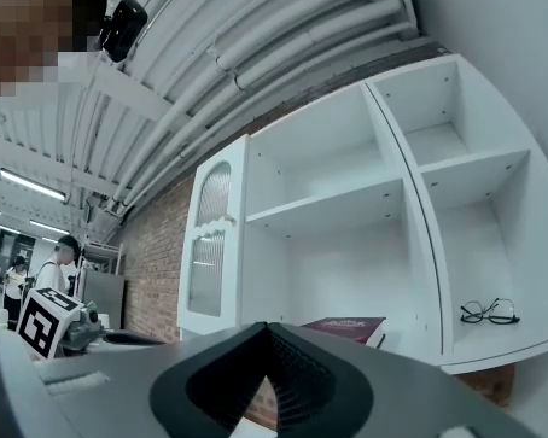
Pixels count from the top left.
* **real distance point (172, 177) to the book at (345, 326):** 209 cm
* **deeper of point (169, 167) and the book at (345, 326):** point (169, 167)
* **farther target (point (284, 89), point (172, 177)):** point (172, 177)
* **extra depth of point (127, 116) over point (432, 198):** 110 cm
